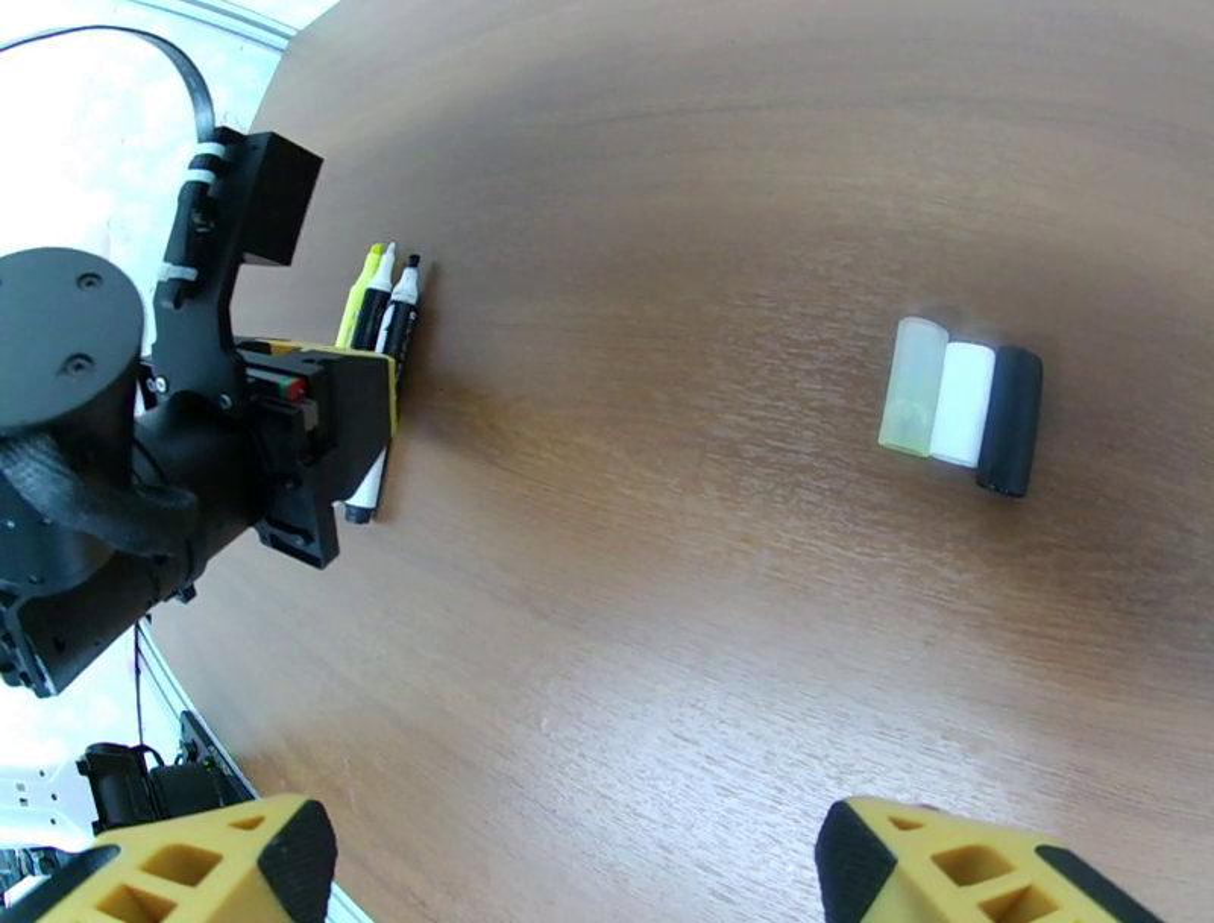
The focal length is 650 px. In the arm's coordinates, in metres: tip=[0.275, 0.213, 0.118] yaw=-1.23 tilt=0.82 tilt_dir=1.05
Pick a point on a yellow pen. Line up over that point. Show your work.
Yellow pen: pixel (377, 248)
Spot straight below the gripper: (809, 703)
Error right in the image ≈ -0.206 m
Error up in the image ≈ 0.209 m
Image right, in the arm's axes = (cos(yaw), sin(yaw)) = (cos(-1.23), sin(-1.23)) = (0.334, -0.942)
Image up, in the arm's axes = (-sin(yaw), cos(yaw)) = (0.942, 0.334)
Move = error right × image right + error up × image up = -0.206 × (0.334, -0.942) + 0.209 × (0.942, 0.334) = (0.128, 0.264) m
New position = tip + move = (0.275, 0.213) + (0.128, 0.264) = (0.403, 0.477) m
Distance to move = √(0.128² + 0.264²) = 0.293 m
Lined up before the move (within 0.02 m)? 0.293 ≥ 0.02, so no
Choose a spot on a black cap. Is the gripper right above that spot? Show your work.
Black cap: pixel (1009, 441)
Spot straight below the gripper: (809, 703)
Error right in the image ≈ 0.063 m
Error up in the image ≈ 0.069 m
Image right, in the arm's axes = (cos(yaw), sin(yaw)) = (cos(-1.23), sin(-1.23)) = (0.334, -0.942)
Image up, in the arm's axes = (-sin(yaw), cos(yaw)) = (0.942, 0.334)
Move = error right × image right + error up × image up = 0.063 × (0.334, -0.942) + 0.069 × (0.942, 0.334) = (0.086, -0.036) m
New position = tip + move = (0.275, 0.213) + (0.086, -0.036) = (0.361, 0.177) m
Distance to move = √(0.086² + (-0.036)²) = 0.093 m
Lined up (within 0.02 m)? 0.093 ≥ 0.02, so no
